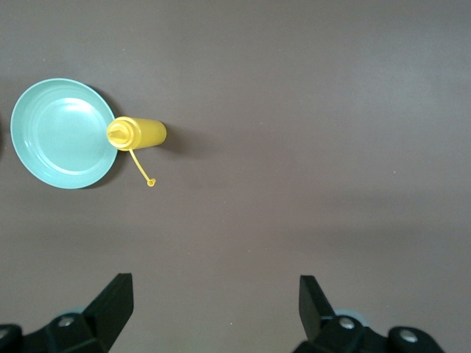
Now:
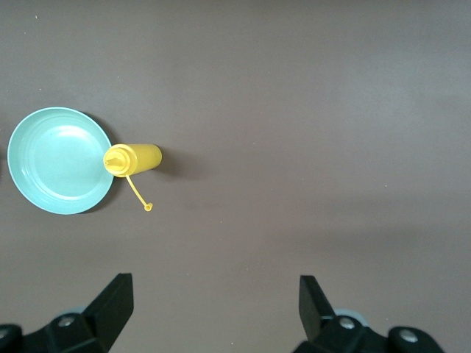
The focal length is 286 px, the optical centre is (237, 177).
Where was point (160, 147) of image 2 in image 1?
[164, 123]
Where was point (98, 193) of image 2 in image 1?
[102, 169]
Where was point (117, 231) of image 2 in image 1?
[119, 207]
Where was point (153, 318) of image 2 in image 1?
[153, 296]
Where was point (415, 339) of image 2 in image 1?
on the gripper
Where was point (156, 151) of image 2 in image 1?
[160, 127]
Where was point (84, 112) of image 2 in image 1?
[88, 84]
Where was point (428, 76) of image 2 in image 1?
[446, 58]
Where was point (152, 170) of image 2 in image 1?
[156, 147]
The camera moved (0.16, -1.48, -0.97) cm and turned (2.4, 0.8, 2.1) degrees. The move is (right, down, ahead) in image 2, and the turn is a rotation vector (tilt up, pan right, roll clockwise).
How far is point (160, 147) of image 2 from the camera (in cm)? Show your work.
In image 1: (164, 123)
Lens distortion: small
Without the rotation = (164, 123) rotated by (-2.4, -0.8, -2.1) degrees = (159, 138)
Parallax in y = 138 - 147 = -9 px, too small to triangulate
Estimated depth ≈ 53.7 cm
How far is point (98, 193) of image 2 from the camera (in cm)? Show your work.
In image 1: (102, 169)
Lens distortion: small
Without the rotation = (102, 169) rotated by (-2.4, -0.8, -2.1) degrees = (97, 186)
Parallax in y = 186 - 193 = -7 px, too small to triangulate
Estimated depth ≈ 53.3 cm
